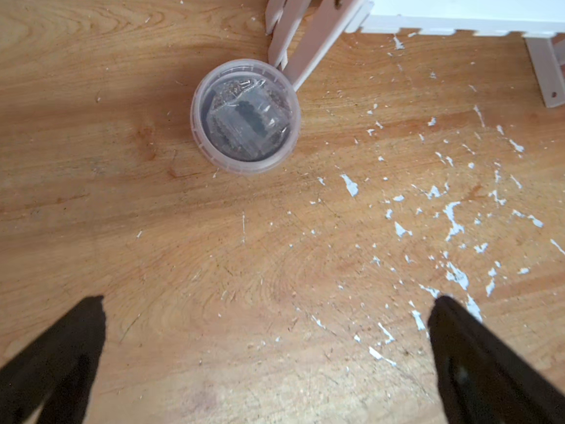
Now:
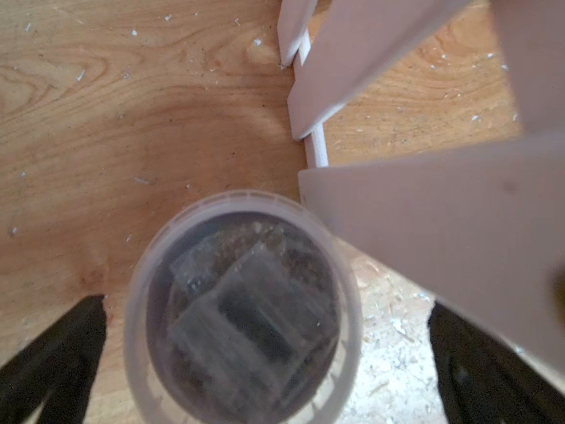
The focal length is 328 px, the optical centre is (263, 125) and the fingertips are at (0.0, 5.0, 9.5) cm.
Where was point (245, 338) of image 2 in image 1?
[246, 123]
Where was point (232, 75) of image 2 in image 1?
[236, 34]
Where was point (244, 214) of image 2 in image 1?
[250, 71]
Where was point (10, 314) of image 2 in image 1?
[92, 146]
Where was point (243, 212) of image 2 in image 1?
[250, 69]
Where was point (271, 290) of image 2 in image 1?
[260, 104]
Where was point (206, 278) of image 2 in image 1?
[230, 96]
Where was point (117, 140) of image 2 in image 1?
[166, 58]
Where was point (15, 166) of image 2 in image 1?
[103, 63]
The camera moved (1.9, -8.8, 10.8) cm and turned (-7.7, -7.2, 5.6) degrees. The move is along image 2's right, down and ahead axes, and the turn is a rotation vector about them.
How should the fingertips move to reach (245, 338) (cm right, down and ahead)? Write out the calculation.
Same point in image 1: (246, 123)
Lens distortion: small
Without the rotation = (246, 123) rotated by (7.7, 7.2, -5.6) degrees = (285, 78)
Shift in y = 78 - 338 = -260 px
Pixels from centre = 78 - 125 = -47 px
Depth = (focal length · move down - pixels from centre · move ahead) / shift = (328 · (-8.8) - (-47) · 10.8) / (-260) = (-2886.4 - (-507.6)) / (-260) = -2378.8 / (-260) = 9.1 cm
Right of the camera ≈ -0.5 cm
Down from the camera ≈ 5.6 cm
Offset = (right, down, depth) - fingertips = (-0.5, 5.6, 9.1) - (0.0, 5.0, 9.5) = (-0.5, 0.6, -0.4) cm
Between the fingers? yes
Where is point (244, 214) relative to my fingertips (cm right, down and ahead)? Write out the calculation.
Same point in image 1: (250, 71)
Lens distortion: small
Without the rotation = (250, 71) rotated by (7.7, 7.2, -5.6) degrees = (284, 24)
Shift in y = 24 - 214 = -190 px
Pixels from centre = 24 - 125 = -101 px
Depth = (focal length · move down - pixels from centre · move ahead) / shift = (328 · (-8.8) - (-101) · 10.8) / (-190) = (-2886.4 - (-1090.8)) / (-190) = -1795.6 / (-190) = 9.5 cm
Right of the camera ≈ -0.5 cm
Down from the camera ≈ 2.4 cm
Offset = (right, down, depth) - fingertips = (-0.5, 2.4, 9.5) - (0.0, 5.0, 9.5) = (-0.5, -2.6, 0.0) cm
Between the fingers? no
